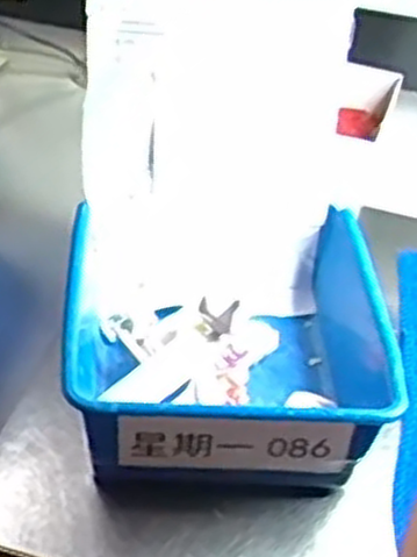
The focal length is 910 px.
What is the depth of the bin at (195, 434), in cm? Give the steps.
Edge pixels: (61, 353), (401, 353)
Actual span ≈ 18.7 cm
Span in the image = 401 - 61 = 340 px
Depth = focal length · actual span / span in the image = 910 · 18.7 / 340 = 50.0 cm
